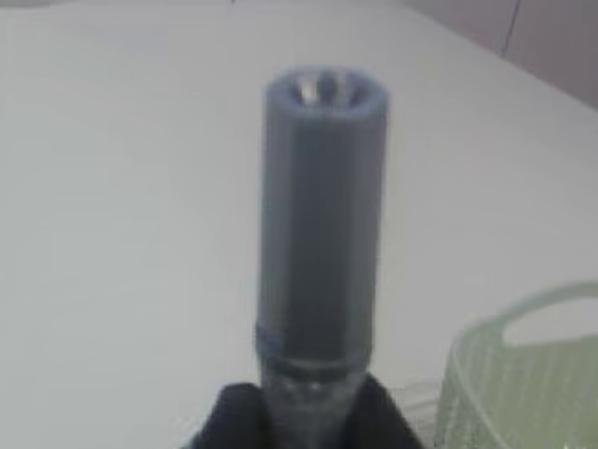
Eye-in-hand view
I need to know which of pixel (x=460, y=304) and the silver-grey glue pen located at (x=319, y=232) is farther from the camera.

pixel (x=460, y=304)

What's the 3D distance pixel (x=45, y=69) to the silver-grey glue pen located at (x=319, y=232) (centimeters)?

Close to 65.6 cm.

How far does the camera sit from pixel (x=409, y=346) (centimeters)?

Approximately 47.1 cm.

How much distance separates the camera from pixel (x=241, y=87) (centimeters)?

It's 74.0 cm away.

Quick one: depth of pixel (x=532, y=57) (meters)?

Close to 1.163 m.

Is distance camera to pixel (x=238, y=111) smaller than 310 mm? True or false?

False

